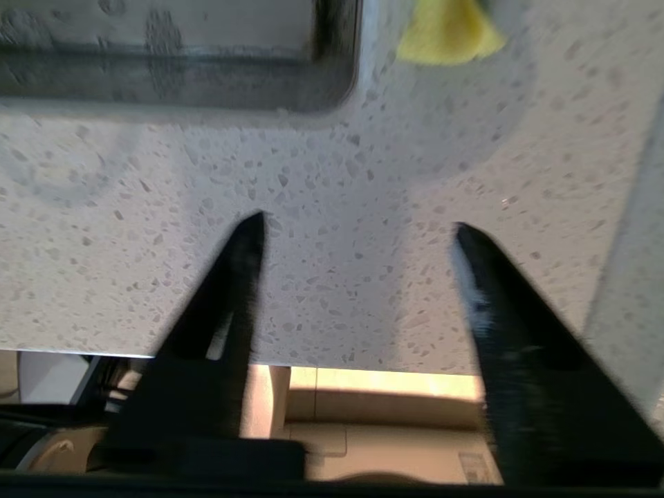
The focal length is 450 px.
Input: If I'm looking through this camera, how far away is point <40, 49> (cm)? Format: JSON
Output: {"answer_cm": 33}
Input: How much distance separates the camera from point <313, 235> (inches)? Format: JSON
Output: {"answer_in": 6}
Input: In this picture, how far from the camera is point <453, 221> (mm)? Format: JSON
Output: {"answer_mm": 163}
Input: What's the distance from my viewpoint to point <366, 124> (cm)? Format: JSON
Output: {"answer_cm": 15}
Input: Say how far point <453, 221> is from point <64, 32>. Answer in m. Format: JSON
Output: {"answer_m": 0.33}
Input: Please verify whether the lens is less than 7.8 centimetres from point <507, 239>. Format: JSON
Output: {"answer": false}
